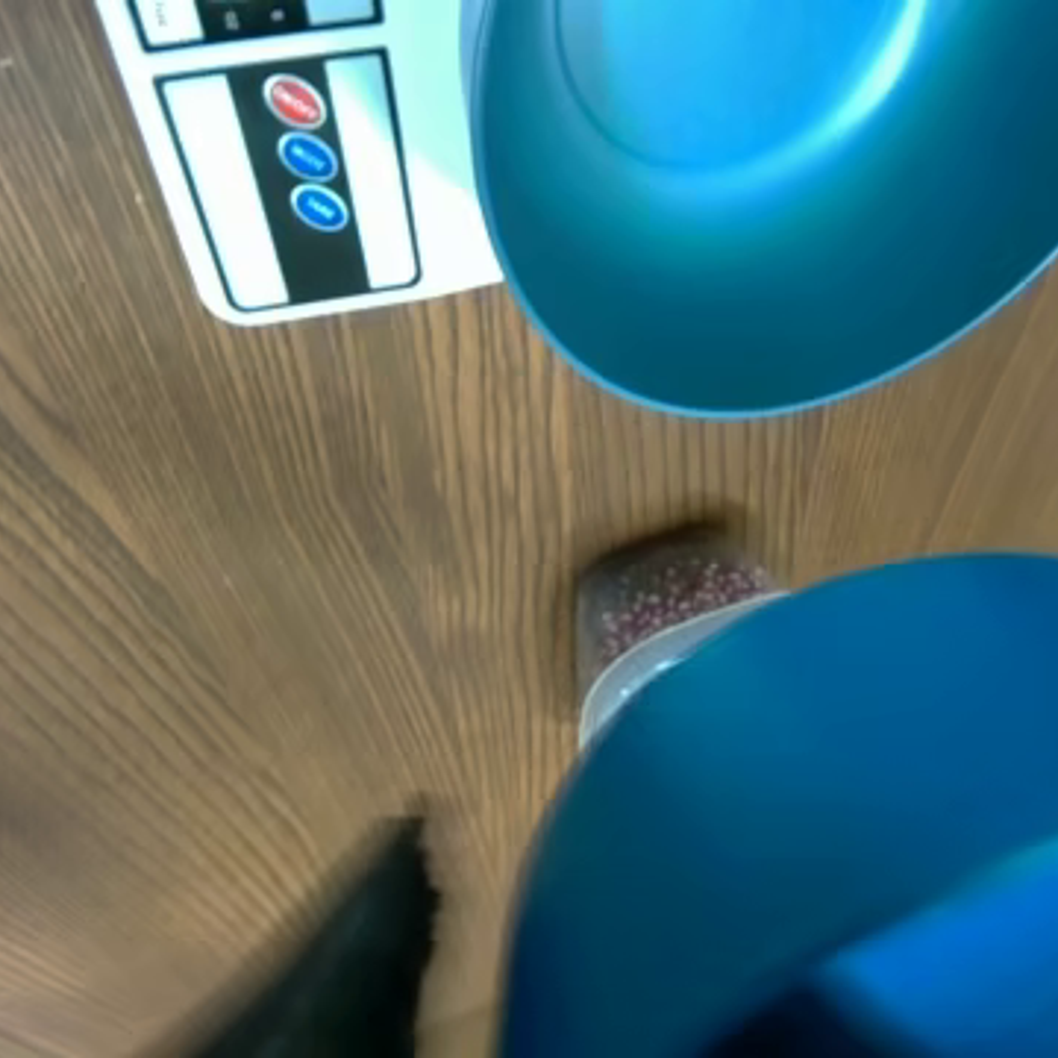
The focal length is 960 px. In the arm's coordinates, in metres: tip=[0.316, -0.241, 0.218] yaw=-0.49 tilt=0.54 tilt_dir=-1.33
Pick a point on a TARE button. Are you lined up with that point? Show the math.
TARE button: pixel (298, 104)
Where the gripper would land: (232, 51)
Error right in the picture ≈ 0.012 m
Error up in the picture ≈ -0.015 m
Picture right, in the arm's axes = (cos(yaw), sin(yaw)) = (cos(-0.49), sin(-0.49)) = (0.882, -0.471)
Picture up, in the arm's axes = (-sin(yaw), cos(yaw)) = (0.471, 0.882)
Move = error right × picture right + error up × picture up = 0.012 × (0.882, -0.471) + (-0.015) × (0.471, 0.882) = (0.004, -0.019) m
Target = tip + move = (0.316, -0.241) + (0.004, -0.019) = (0.320, -0.260) m
Distance to move = √(0.004² + (-0.019)²) = 0.019 m
Lined up (within 0.02 m)? 0.019 < 0.02, so yes
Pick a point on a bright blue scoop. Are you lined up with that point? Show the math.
Bright blue scoop: pixel (786, 174)
Where the gripper would land: (232, 51)
Error right in the picture ≈ 0.139 m
Error up in the picture ≈ -0.042 m
Picture right, in the arm's axes = (cos(yaw), sin(yaw)) = (cos(-0.49), sin(-0.49)) = (0.882, -0.471)
Picture up, in the arm's axes = (-sin(yaw), cos(yaw)) = (0.471, 0.882)
Move = error right × picture right + error up × picture up = 0.139 × (0.882, -0.471) + (-0.042) × (0.471, 0.882) = (0.103, -0.103) m
Target = tip + move = (0.316, -0.241) + (0.103, -0.103) = (0.419, -0.344) m
Distance to move = √(0.103² + (-0.103)²) = 0.146 m
Lined up (within 0.02 m)? 0.146 ≥ 0.02, so no
